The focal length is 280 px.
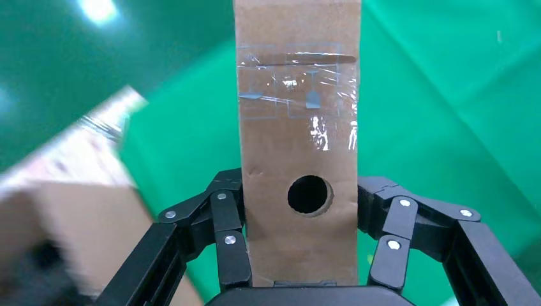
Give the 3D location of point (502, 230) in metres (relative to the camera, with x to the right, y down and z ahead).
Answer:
(0.422, 0.135, 0.502)

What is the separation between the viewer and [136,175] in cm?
48.9

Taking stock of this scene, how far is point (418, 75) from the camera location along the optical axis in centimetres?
51.9

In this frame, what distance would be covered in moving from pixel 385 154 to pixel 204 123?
1.090 feet

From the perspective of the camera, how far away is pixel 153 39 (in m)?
0.516

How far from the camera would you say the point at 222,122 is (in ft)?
1.652

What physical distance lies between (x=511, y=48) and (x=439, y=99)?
17.9 cm

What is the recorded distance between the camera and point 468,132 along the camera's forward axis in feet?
1.679

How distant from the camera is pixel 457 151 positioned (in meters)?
0.507

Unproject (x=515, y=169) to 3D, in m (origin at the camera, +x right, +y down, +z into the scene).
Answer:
(0.452, 0.024, 0.509)

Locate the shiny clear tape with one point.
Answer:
(300, 95)

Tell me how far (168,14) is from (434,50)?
0.509 metres

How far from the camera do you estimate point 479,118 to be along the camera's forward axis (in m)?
0.516

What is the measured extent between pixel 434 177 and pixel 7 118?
2.559ft

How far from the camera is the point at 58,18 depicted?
517 mm
